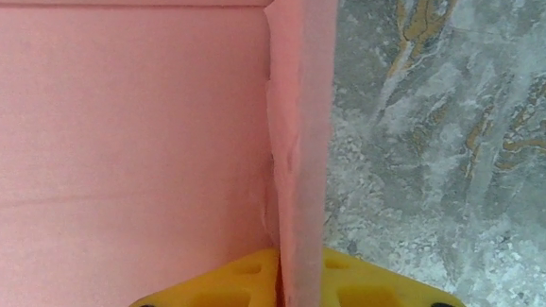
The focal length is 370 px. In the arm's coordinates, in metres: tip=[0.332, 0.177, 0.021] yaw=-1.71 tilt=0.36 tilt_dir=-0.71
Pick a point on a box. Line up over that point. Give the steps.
Box: pixel (128, 88)
Where the gripper would land: (289, 253)
Error right in the image ≈ -0.037 m
Error up in the image ≈ 0.046 m
Image right, in the arm's axes = (cos(yaw), sin(yaw)) = (cos(-1.71), sin(-1.71)) = (-0.139, -0.990)
Image up, in the arm's axes = (-sin(yaw), cos(yaw)) = (0.990, -0.139)
Move = error right × image right + error up × image up = -0.037 × (-0.139, -0.990) + 0.046 × (0.990, -0.139) = (0.051, 0.030) m
New position = tip + move = (0.332, 0.177) + (0.051, 0.030) = (0.383, 0.207) m
Distance to move = √(0.051² + 0.030²) = 0.059 m
Already lined up (within 0.02 m)? 0.059 ≥ 0.02, so no
